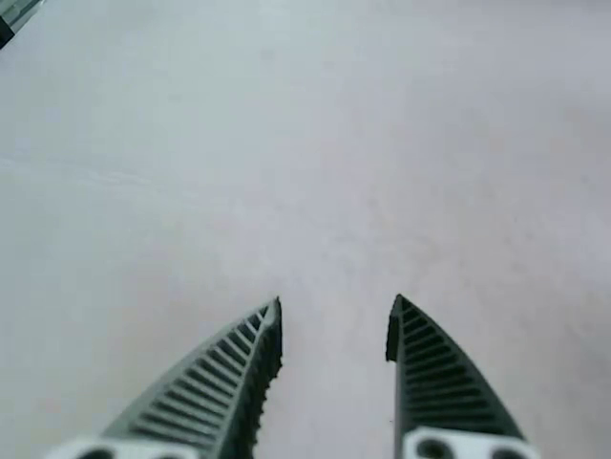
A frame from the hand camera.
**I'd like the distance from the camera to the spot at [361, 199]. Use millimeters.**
230 mm

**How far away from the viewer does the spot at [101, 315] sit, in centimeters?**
21.9 cm

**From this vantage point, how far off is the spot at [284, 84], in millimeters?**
274 mm

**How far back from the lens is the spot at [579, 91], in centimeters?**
24.4 cm

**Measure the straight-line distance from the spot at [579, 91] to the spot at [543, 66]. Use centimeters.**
2.5 cm

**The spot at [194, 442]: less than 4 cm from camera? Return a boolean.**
false

